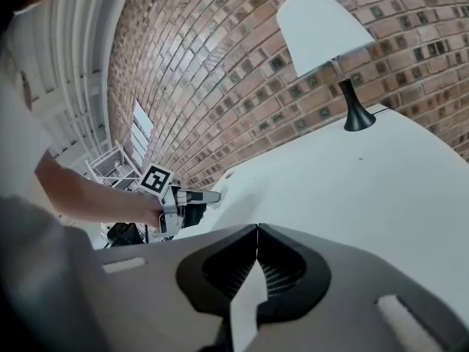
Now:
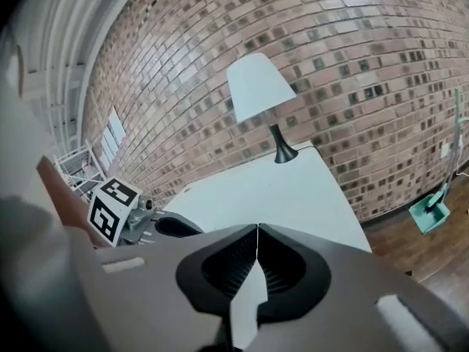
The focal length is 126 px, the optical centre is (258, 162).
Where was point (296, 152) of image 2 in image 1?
[373, 116]
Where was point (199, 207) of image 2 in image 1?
[254, 196]
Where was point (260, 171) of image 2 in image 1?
[331, 142]
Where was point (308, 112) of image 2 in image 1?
[375, 68]
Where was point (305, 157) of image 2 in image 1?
[389, 121]
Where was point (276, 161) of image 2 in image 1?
[348, 129]
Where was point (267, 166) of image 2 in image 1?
[336, 136]
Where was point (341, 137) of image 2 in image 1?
[411, 100]
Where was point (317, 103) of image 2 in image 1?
[384, 57]
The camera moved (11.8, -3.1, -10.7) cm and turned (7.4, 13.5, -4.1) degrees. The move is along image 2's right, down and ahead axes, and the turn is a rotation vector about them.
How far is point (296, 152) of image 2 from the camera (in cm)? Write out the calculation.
In image 1: (373, 116)
Lens distortion: too large to triangulate
Depth ≈ 46.4 cm
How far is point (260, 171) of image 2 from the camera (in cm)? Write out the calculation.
In image 1: (331, 142)
Lens distortion: too large to triangulate
Depth ≈ 47.6 cm
